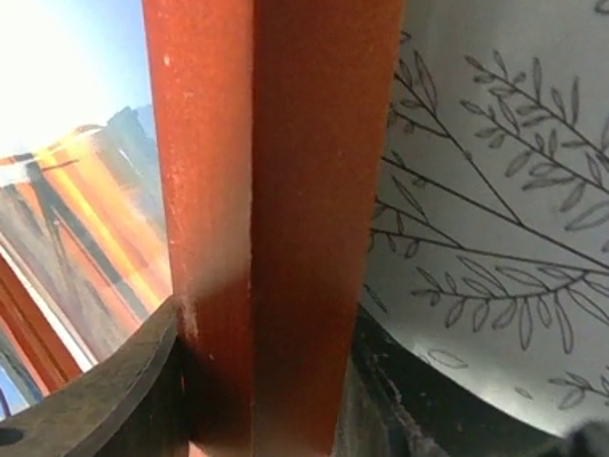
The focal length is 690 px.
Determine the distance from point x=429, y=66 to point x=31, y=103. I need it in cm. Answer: 17.2 cm.
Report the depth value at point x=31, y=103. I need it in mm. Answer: 231 mm.
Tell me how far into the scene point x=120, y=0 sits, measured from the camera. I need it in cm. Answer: 15.5 cm.
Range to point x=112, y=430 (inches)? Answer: 2.9 in.
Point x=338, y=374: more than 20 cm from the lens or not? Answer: No.
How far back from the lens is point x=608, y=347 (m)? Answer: 0.103 m.
